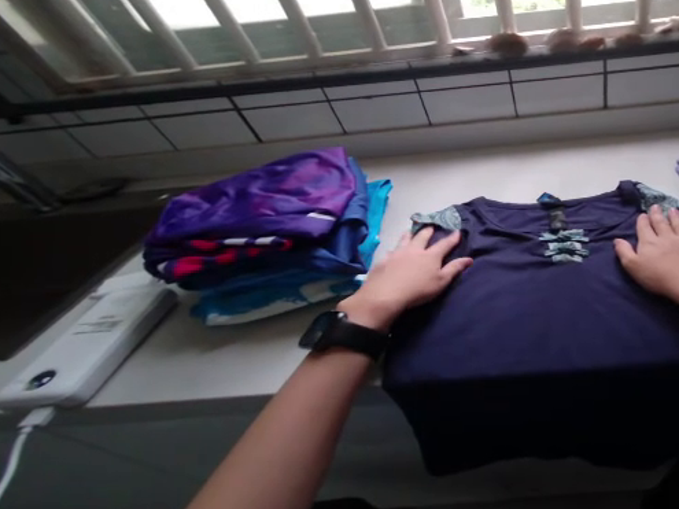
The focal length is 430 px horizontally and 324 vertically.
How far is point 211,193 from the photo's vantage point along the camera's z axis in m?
0.591

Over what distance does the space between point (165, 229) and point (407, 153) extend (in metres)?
0.429

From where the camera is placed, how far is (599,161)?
0.560 m

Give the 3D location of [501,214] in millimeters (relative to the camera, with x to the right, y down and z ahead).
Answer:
(189, -63, 516)

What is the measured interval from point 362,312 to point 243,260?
0.155 metres

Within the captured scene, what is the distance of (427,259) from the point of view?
0.445 metres

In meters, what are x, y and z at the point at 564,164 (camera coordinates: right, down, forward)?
(0.321, -0.176, 0.584)

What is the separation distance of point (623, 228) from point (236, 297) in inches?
16.45

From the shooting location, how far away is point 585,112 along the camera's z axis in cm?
60.1

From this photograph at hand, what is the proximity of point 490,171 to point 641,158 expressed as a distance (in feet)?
0.787

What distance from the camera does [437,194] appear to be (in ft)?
1.994

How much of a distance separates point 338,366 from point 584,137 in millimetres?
614

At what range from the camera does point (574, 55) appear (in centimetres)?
52.4

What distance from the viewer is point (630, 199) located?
443 mm

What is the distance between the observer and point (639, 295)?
347mm

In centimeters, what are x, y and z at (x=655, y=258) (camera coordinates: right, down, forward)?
(27.6, 1.3, 33.2)

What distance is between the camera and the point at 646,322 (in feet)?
1.075
